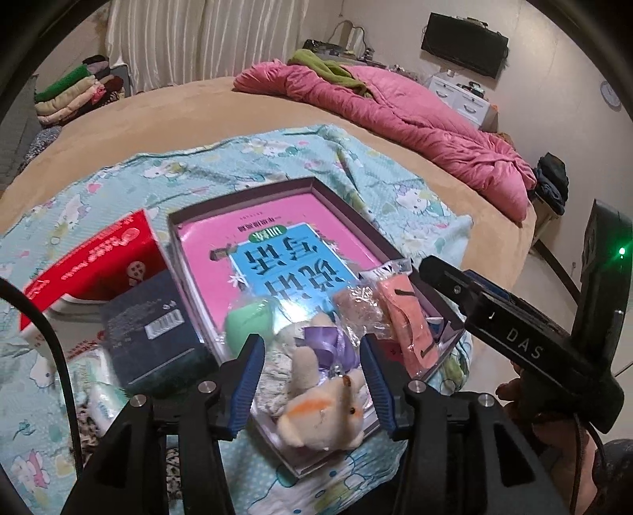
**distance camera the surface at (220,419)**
6.3 centimetres

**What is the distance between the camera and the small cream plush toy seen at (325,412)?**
12.4 centimetres

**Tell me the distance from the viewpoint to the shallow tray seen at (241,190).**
30.2 centimetres

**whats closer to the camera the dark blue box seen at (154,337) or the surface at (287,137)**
the dark blue box seen at (154,337)

